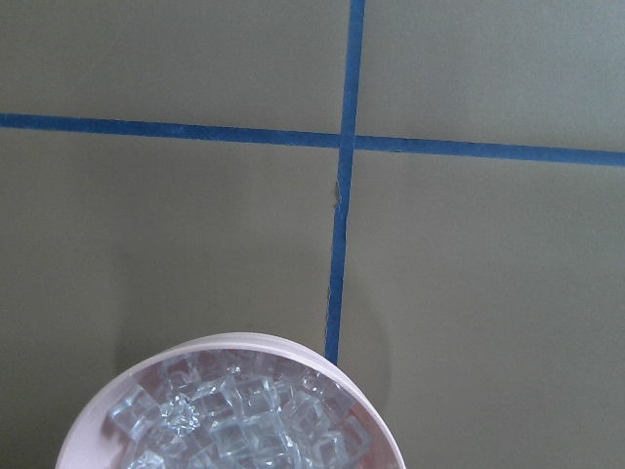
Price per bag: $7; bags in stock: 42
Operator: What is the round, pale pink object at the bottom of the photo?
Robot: It looks like a bowl or similar round container.
Operator: Which is nearer to us in this shot, the pinkish bowl at column 235, row 342 or the point at column 590, row 164?
Robot: The pinkish bowl at column 235, row 342
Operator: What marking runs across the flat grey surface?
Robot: Blue lines that cross each other
Operator: Which of the point at column 565, row 306 and the ice at column 243, row 421 is at the front, depth-wise?
Robot: The ice at column 243, row 421
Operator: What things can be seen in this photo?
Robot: A pink bowl, clear cubes, a grey surface with blue lines
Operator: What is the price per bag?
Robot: The price per bag is $7.
